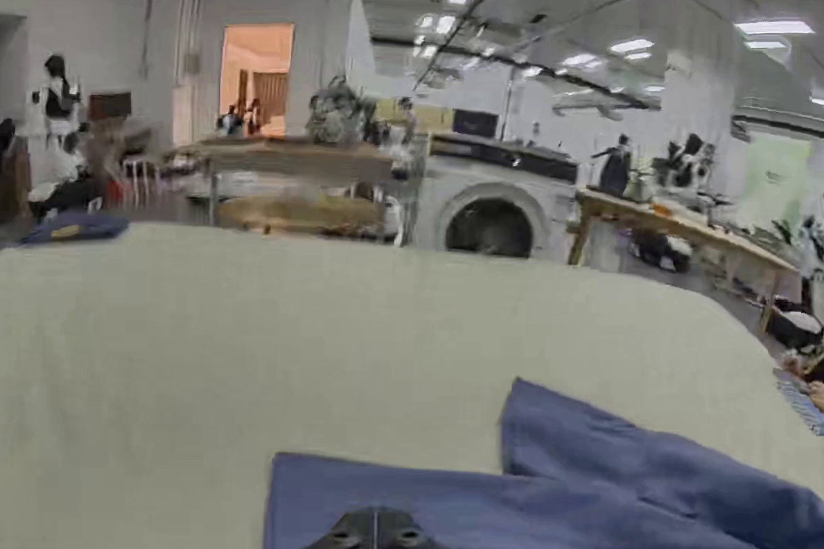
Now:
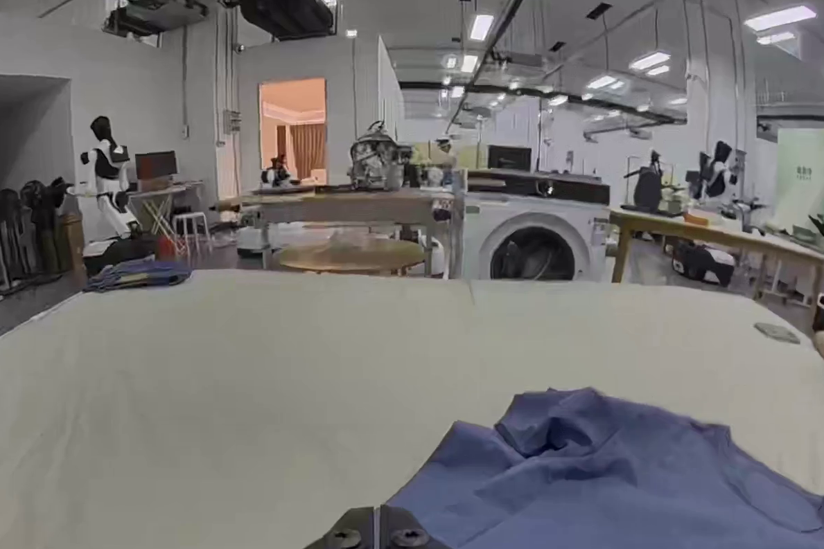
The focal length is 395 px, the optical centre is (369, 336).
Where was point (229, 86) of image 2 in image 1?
[193, 28]
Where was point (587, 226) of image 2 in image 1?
[549, 201]
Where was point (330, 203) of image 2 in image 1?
[286, 157]
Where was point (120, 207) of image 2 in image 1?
[69, 149]
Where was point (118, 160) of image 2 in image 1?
[70, 102]
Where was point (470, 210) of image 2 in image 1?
[431, 174]
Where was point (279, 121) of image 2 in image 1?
[242, 66]
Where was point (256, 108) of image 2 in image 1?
[219, 52]
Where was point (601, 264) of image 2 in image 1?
[559, 242]
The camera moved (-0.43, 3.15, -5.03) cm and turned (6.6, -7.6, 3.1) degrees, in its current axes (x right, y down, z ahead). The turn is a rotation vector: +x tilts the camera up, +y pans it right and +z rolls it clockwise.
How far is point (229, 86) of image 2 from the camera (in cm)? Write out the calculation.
In image 1: (193, 28)
Lens distortion: too large to triangulate
Depth ≈ 527.9 cm
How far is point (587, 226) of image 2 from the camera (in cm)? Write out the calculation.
In image 1: (549, 201)
Lens distortion: too large to triangulate
Depth ≈ 134.6 cm
